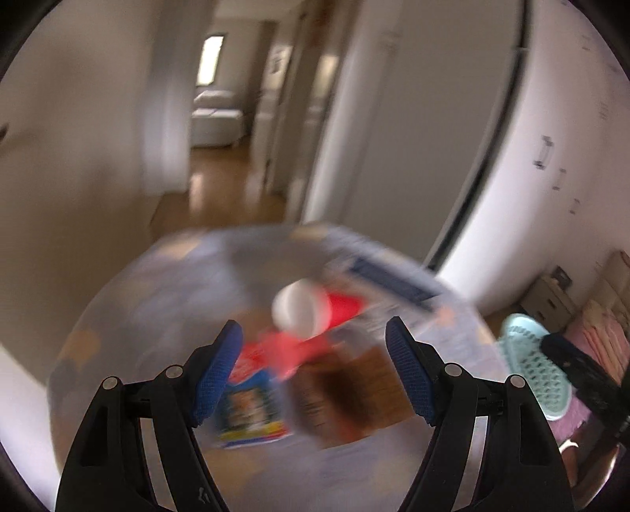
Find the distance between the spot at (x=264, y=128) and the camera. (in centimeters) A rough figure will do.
231 centimeters
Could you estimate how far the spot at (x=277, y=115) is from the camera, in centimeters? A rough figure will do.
196 centimeters
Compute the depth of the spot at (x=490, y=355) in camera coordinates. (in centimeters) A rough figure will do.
28 centimeters
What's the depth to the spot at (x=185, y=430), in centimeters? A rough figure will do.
5 centimeters
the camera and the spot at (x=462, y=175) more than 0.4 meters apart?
Yes
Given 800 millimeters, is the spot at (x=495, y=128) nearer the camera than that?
Yes
